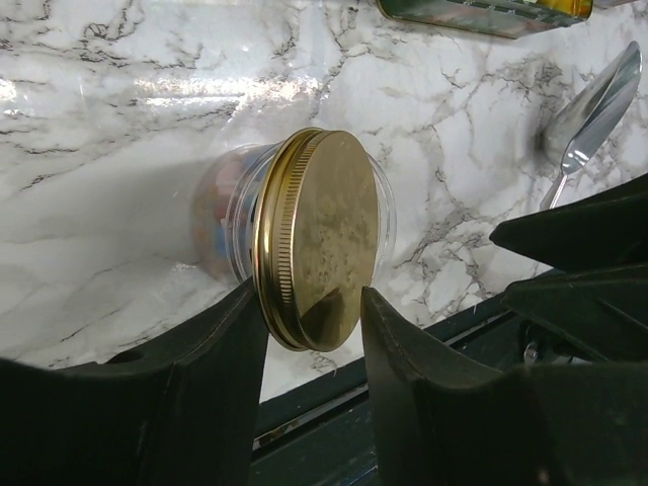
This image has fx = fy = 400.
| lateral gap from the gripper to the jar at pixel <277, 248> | left: 1.0 centimeters |
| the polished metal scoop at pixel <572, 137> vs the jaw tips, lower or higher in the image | higher |
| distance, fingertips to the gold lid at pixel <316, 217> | 3.1 centimeters |
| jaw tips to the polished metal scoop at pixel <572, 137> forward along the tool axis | 21.5 centimeters |
